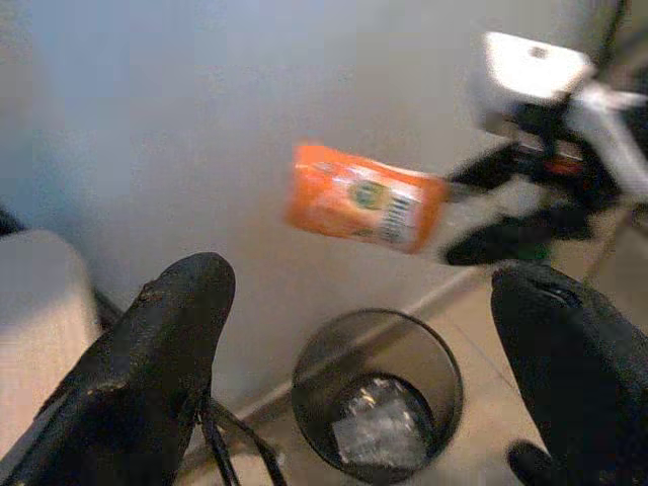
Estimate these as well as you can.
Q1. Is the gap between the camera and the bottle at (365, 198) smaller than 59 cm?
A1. Yes

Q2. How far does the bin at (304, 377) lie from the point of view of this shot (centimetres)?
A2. 72.5 cm

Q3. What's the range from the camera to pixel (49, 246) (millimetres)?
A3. 278 mm

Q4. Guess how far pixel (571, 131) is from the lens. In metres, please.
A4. 0.186 m

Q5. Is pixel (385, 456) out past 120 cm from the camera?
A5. No

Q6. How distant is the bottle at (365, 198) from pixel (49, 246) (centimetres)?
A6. 21.6 cm

